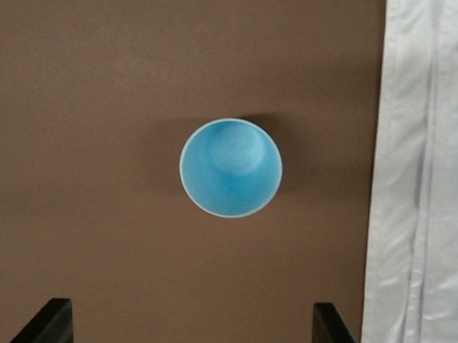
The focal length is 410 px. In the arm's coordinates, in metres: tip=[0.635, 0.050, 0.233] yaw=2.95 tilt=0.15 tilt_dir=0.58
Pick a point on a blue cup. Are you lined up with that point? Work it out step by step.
Blue cup: at (231, 159)
Where the gripper would land: (230, 200)
Offset right in the picture ≈ -0.004 m
Offset up in the picture ≈ 0.024 m
Picture right, in the arm's axes = (cos(yaw), sin(yaw)) = (cos(2.95), sin(2.95)) = (-0.982, 0.190)
Picture up, in the arm's axes = (-sin(yaw), cos(yaw)) = (-0.190, -0.982)
Move = offset right × picture right + offset up × picture up = -0.004 × (-0.982, 0.190) + 0.024 × (-0.190, -0.982) = (-0.001, -0.024) m
Target = tip + move = (0.635, 0.050) + (-0.001, -0.024) = (0.634, 0.026) m
Distance to move = √((-0.001)² + (-0.024)²) = 0.024 m
Lined up (within 0.02 m)? 0.024 ≥ 0.02, so no
